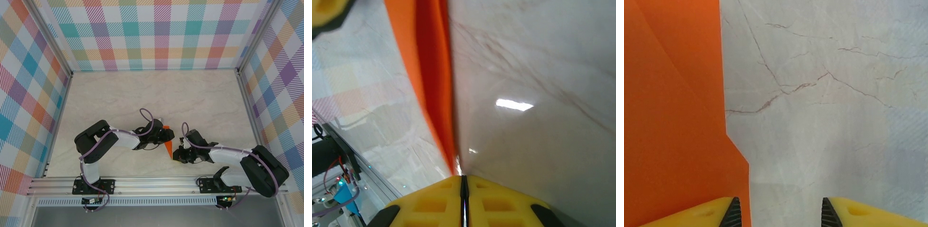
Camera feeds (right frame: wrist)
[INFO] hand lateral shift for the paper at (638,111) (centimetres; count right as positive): -3.6
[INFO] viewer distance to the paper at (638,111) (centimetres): 7.1
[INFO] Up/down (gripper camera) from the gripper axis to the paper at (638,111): up
